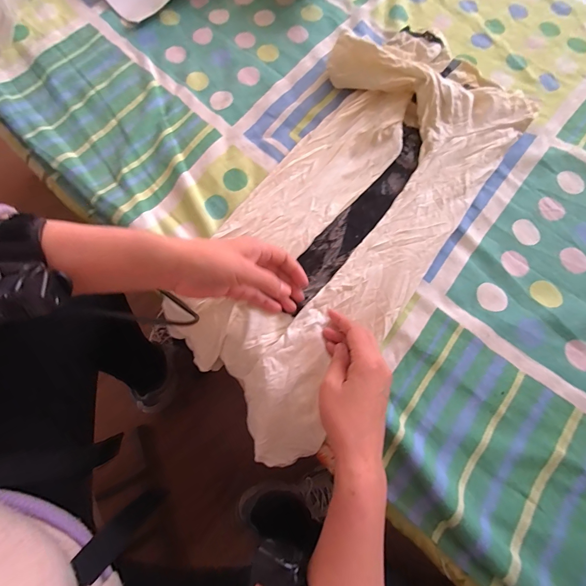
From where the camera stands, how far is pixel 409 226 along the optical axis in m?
0.409

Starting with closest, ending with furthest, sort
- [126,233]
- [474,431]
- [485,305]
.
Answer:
[126,233] → [474,431] → [485,305]

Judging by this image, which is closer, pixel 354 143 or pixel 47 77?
pixel 354 143

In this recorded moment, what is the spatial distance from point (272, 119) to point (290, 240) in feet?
0.641

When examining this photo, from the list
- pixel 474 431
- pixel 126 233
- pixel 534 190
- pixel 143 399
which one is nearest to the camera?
pixel 126 233

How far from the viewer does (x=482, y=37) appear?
1.772ft

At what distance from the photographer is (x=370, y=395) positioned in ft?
0.919

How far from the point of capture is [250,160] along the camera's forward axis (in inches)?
17.77

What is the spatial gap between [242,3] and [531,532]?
81.5 centimetres

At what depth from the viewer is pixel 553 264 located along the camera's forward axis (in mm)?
411

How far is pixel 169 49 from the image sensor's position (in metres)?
0.522

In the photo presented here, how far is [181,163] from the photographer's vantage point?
17.72 inches

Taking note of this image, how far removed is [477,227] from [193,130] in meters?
0.406

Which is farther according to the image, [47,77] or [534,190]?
[47,77]

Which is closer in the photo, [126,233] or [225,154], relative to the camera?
[126,233]

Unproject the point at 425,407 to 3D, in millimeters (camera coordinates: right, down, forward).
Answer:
(141, 122, 355)

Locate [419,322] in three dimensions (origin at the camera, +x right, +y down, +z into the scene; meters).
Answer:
(0.145, 0.034, 0.383)

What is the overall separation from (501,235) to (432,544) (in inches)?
14.05

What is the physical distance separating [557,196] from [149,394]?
79.7 cm

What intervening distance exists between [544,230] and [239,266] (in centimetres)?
39.4

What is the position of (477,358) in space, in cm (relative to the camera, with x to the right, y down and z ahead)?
(20.5, 7.3, 37.1)

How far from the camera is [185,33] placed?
1.733 ft

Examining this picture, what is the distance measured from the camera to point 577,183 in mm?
449
